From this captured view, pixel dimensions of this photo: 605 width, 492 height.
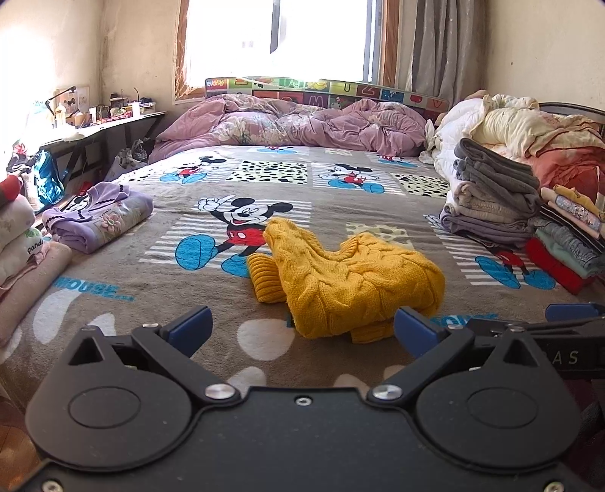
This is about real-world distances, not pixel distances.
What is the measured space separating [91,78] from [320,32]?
5.903 ft

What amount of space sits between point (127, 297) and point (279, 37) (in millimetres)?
1975

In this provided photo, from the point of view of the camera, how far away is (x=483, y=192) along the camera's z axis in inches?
23.16

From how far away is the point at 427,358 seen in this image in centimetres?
7.3

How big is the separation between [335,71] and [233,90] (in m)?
0.727

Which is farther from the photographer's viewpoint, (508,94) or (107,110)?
(107,110)

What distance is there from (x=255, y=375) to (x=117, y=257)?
1.190ft

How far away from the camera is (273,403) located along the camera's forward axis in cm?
5.7

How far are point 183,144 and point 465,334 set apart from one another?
68.74 inches

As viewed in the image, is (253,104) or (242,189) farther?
(253,104)

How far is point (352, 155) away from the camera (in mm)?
1367

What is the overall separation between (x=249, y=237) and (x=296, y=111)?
1386 mm

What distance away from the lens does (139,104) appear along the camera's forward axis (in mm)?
1510

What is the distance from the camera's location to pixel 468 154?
58.2 centimetres

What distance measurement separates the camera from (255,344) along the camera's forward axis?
1.064 feet

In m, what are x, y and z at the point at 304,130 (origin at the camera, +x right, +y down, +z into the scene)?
(0.008, -0.650, 1.501)

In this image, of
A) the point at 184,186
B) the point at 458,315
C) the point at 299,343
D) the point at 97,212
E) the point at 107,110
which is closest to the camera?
the point at 299,343

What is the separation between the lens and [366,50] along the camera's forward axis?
64.52 inches

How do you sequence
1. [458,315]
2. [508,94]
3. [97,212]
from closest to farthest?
[458,315], [97,212], [508,94]

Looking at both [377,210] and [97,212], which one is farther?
[377,210]

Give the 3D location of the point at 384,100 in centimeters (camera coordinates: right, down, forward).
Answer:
(55.6, -98.9, 169.2)

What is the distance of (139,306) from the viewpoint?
35.3 centimetres

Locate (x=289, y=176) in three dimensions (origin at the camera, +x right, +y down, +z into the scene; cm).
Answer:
(-4.4, -23.8, 94.7)
